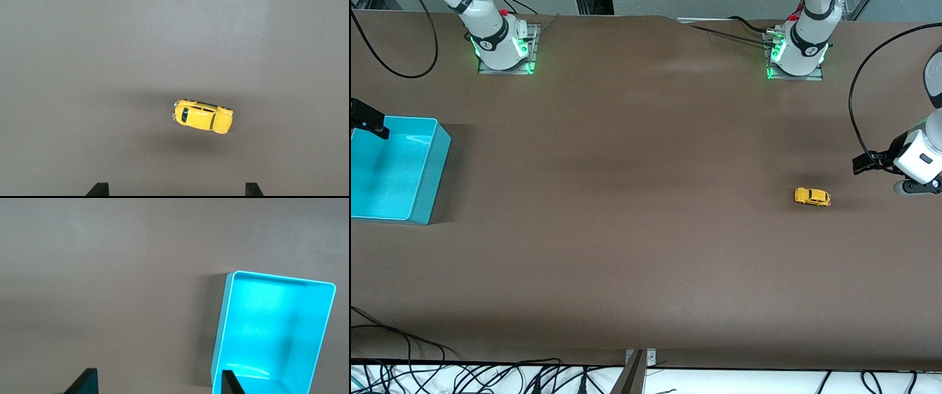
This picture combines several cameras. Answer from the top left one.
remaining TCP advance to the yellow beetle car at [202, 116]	9.3 inches.
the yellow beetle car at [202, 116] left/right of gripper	Right.
